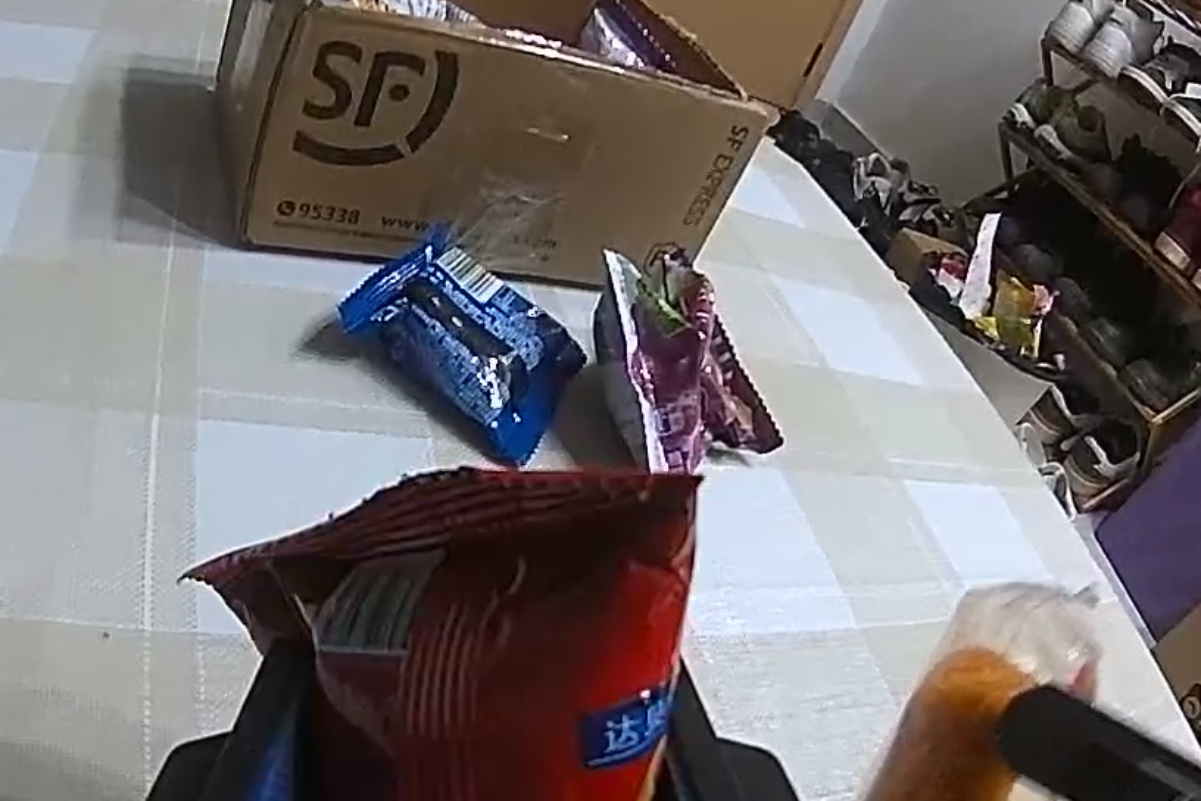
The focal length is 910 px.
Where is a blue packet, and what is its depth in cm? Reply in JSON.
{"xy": [465, 336], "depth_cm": 29.4}
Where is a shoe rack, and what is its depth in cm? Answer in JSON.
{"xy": [1194, 159], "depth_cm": 132.0}
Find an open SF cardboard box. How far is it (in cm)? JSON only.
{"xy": [487, 115], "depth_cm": 32.6}
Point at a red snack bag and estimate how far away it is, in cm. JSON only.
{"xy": [502, 792], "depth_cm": 8.5}
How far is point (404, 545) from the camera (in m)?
0.098
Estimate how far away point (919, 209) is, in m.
1.991
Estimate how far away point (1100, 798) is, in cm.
11.9
